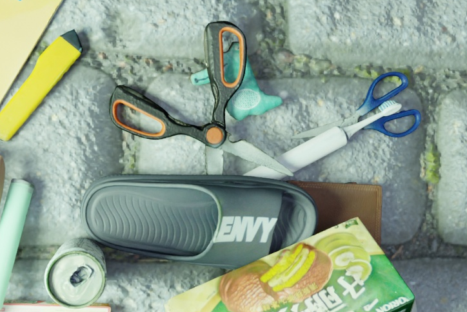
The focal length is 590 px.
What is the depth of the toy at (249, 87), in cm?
69.6
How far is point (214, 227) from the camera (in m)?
0.608
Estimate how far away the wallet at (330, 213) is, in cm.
72.5
